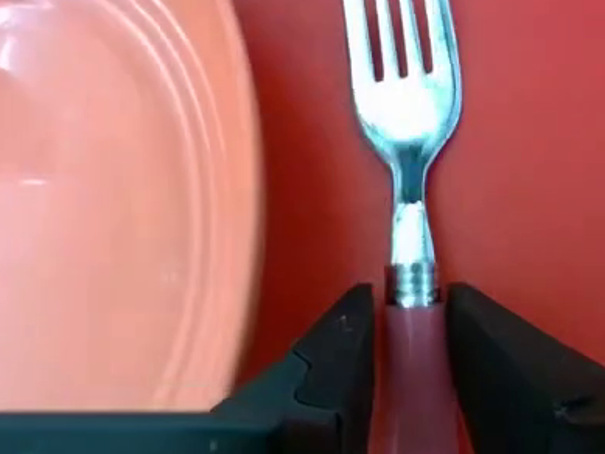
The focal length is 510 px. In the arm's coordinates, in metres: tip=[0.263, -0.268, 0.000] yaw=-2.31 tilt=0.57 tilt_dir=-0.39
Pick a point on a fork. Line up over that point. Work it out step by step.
Fork: at (409, 103)
Going straight down, the gripper lands at: (409, 311)
Error right in the picture: about 0.001 m
Error up in the picture: about 0.046 m
Picture right, in the arm's axes = (cos(yaw), sin(yaw)) = (cos(-2.31), sin(-2.31)) = (-0.674, -0.739)
Picture up, in the arm's axes = (-sin(yaw), cos(yaw)) = (0.739, -0.674)
Move = error right * picture right + error up * picture up = 0.001 * (-0.674, -0.739) + 0.046 * (0.739, -0.674) = (0.033, -0.032) m
Target = tip + move = (0.263, -0.268) + (0.033, -0.032) = (0.296, -0.300) m
Length of the move = sqrt(0.033^2 + (-0.032)^2) = 0.046 m
Lined up before the move (within 0.02 m)? 0.046 >= 0.02, so no
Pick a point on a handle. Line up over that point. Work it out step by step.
Handle: at (423, 437)
Going straight down, the gripper lands at: (409, 311)
Error right in the picture: about 0.002 m
Error up in the picture: about -0.025 m
Picture right, in the arm's axes = (cos(yaw), sin(yaw)) = (cos(-2.31), sin(-2.31)) = (-0.674, -0.739)
Picture up, in the arm's axes = (-sin(yaw), cos(yaw)) = (0.739, -0.674)
Move = error right * picture right + error up * picture up = 0.002 * (-0.674, -0.739) + (-0.025) * (0.739, -0.674) = (-0.020, 0.015) m
Target = tip + move = (0.263, -0.268) + (-0.020, 0.015) = (0.243, -0.253) m
Length of the move = sqrt((-0.020)^2 + 0.015^2) = 0.025 m
Lined up before the move (within 0.02 m)? 0.025 >= 0.02, so no
